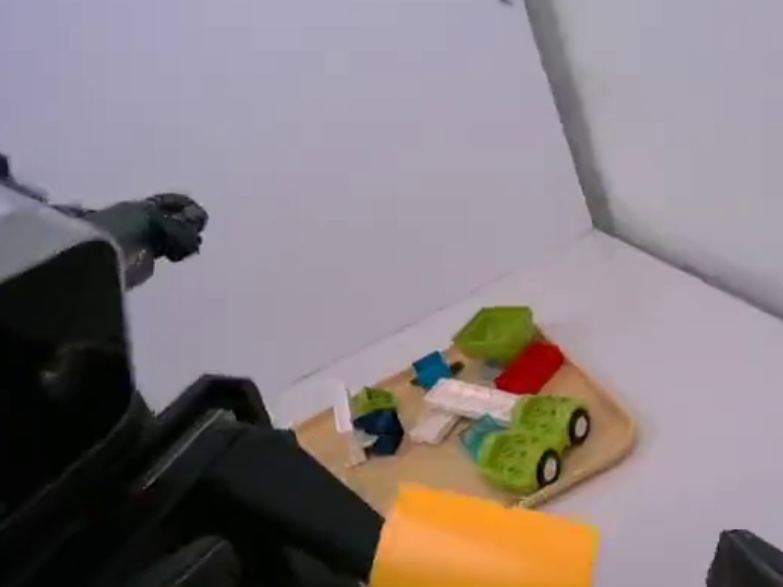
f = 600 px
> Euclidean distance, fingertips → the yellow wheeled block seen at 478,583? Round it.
0.01 m away.
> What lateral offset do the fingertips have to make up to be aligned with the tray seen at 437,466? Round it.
It's 0.03 m to the left.
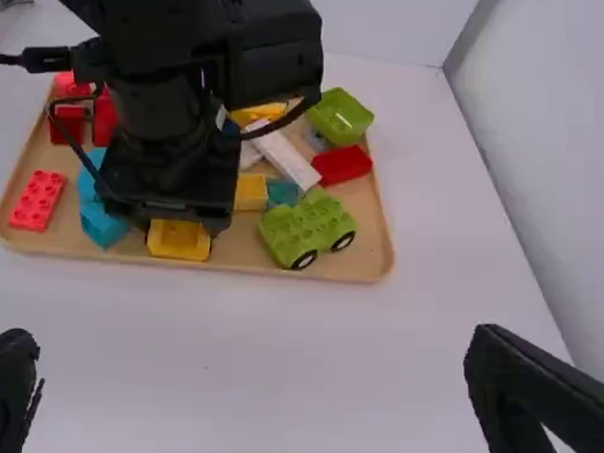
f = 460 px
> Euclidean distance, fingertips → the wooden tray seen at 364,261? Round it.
0.38 m away.
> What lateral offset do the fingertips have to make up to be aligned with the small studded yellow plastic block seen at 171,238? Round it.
It's 0.07 m to the left.
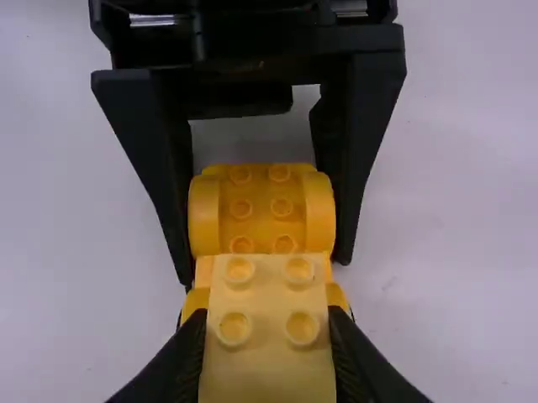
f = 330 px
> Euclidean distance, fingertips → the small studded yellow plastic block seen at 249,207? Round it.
0.05 m away.
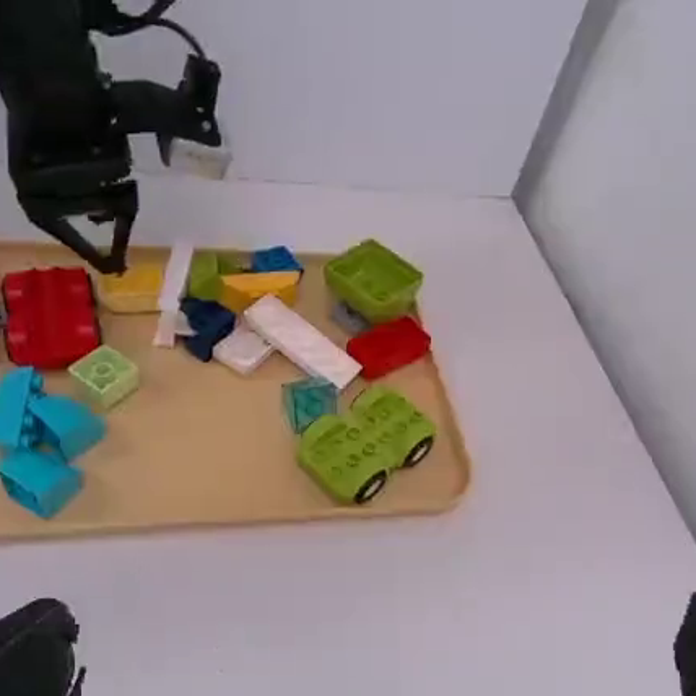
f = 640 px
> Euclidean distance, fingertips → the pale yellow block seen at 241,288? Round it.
0.44 m away.
